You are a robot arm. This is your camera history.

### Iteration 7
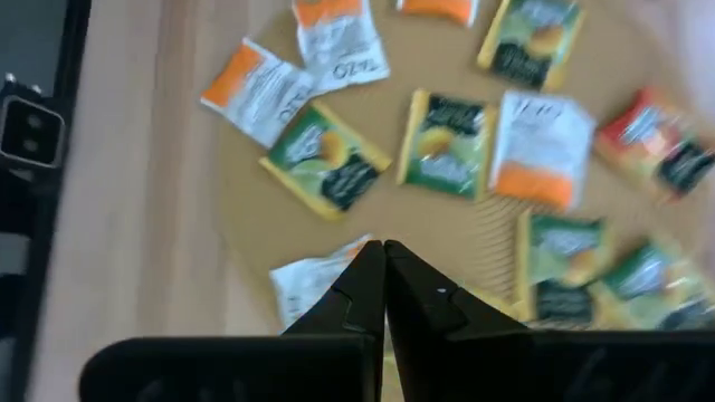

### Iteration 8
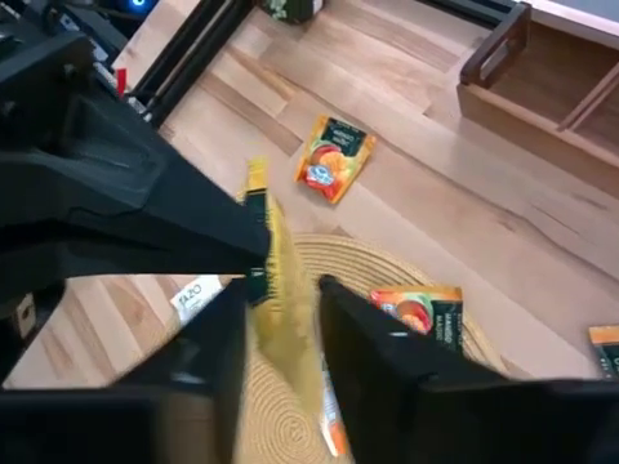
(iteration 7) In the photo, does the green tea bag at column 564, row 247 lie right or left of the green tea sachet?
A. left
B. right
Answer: B.
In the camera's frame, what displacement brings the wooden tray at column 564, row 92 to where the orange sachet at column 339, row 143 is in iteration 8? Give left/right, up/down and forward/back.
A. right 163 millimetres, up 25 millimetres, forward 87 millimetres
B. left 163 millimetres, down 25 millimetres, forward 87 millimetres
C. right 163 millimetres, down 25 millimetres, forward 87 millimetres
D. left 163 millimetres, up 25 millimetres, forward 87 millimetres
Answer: B.
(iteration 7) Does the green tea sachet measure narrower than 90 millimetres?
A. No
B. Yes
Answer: B.
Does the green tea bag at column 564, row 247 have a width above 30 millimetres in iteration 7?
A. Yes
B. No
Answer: A.
